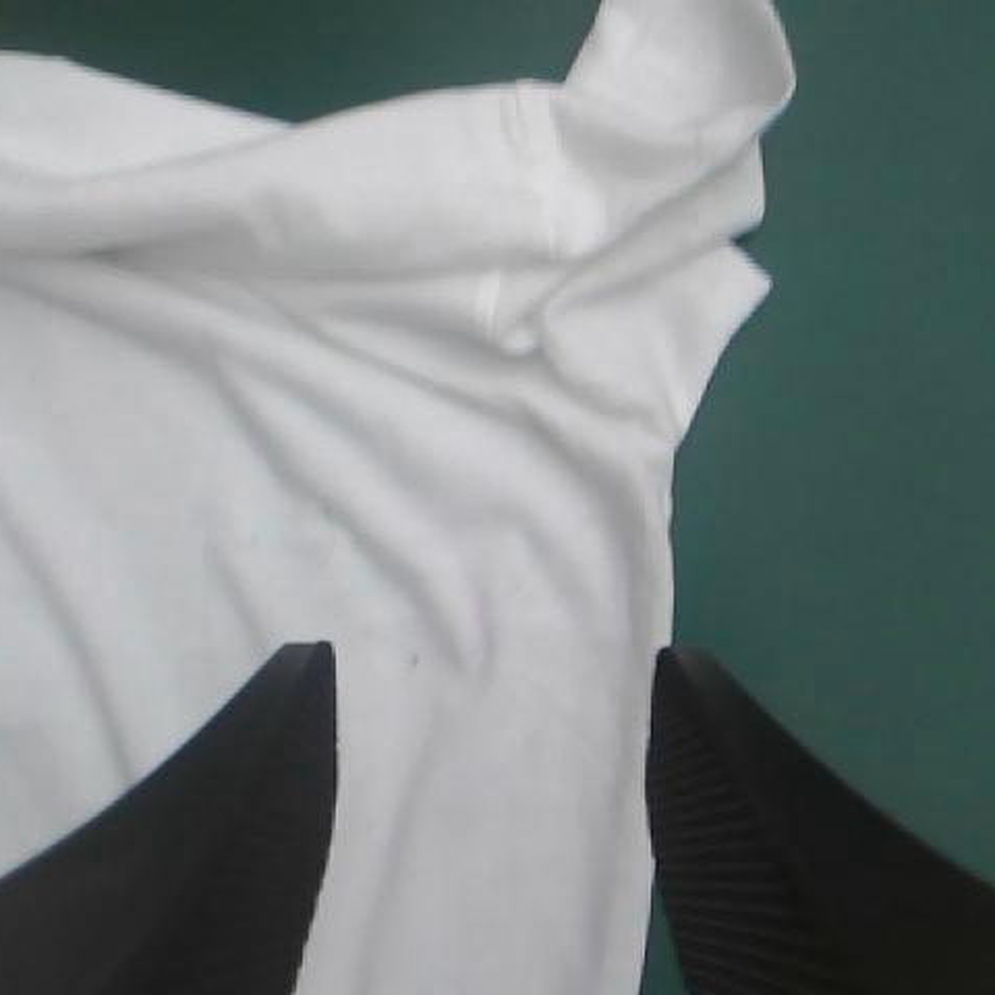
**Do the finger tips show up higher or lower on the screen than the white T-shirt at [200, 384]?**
lower

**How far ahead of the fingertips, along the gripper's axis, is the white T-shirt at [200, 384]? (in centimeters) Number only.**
21.5

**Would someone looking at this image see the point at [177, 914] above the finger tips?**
no

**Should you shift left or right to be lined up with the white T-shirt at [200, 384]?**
left

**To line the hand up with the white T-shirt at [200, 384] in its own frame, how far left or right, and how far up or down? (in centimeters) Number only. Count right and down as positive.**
(-9.3, 2.4)

